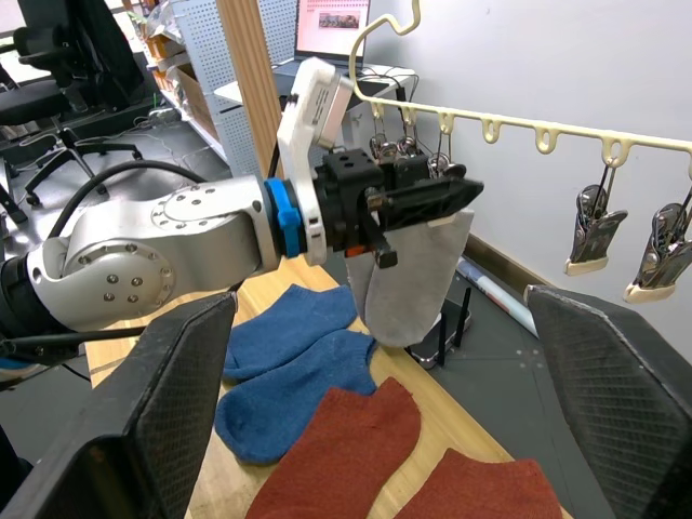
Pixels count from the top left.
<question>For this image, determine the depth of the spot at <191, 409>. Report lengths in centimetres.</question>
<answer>Close to 7.4 centimetres.</answer>
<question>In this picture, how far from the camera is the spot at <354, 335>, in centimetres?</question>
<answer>45.4 centimetres.</answer>
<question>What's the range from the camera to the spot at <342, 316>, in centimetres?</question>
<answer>About 48.0 centimetres.</answer>
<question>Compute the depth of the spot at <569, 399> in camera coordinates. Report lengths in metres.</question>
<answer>Close to 0.086 metres.</answer>
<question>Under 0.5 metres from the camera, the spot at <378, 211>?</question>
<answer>yes</answer>
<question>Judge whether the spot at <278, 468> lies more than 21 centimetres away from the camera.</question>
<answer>yes</answer>
